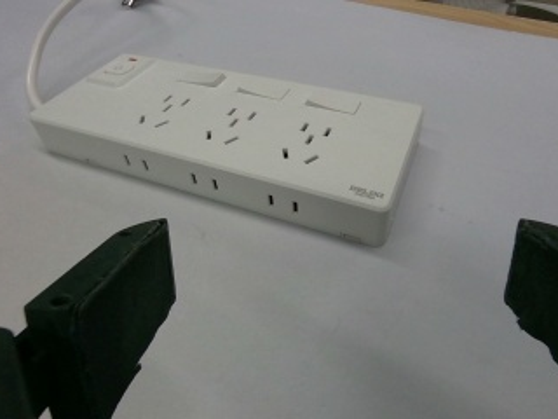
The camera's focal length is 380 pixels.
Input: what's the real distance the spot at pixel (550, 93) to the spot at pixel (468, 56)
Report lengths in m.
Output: They're about 0.070 m apart.
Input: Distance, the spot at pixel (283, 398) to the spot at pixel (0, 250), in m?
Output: Best guess: 0.154 m.
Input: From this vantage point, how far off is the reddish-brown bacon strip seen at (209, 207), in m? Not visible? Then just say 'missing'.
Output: missing
